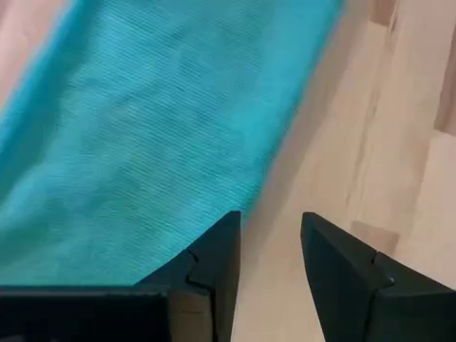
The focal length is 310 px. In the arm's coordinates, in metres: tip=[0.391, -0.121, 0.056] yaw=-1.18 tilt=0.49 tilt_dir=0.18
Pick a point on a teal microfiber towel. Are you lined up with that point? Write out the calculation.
Teal microfiber towel: at (143, 123)
Where the gripper would land: (255, 222)
Offset right in the image ≈ -0.061 m
Offset up in the image ≈ 0.054 m
Image right, in the arm's axes = (cos(yaw), sin(yaw)) = (cos(-1.18), sin(-1.18)) = (0.381, -0.925)
Image up, in the arm's axes = (-sin(yaw), cos(yaw)) = (0.925, 0.381)
Move = offset right × image right + offset up × image up = -0.061 × (0.381, -0.925) + 0.054 × (0.925, 0.381) = (0.027, 0.077) m
New position = tip + move = (0.391, -0.121) + (0.027, 0.077) = (0.418, -0.044) m
Distance to move = √(0.027² + 0.077²) = 0.082 m
Lined up (within 0.02 m)? 0.082 ≥ 0.02, so no
